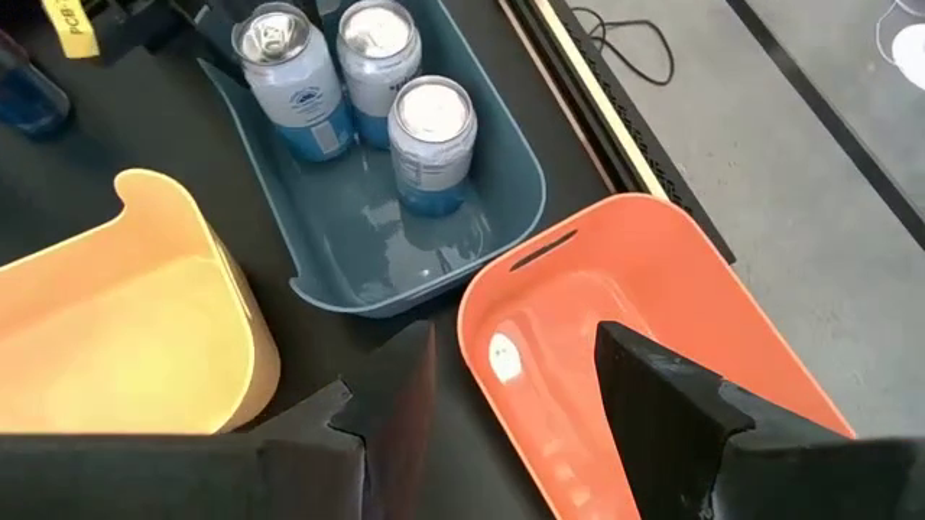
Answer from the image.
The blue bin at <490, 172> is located 30.4 centimeters from the end effector's fingertips.
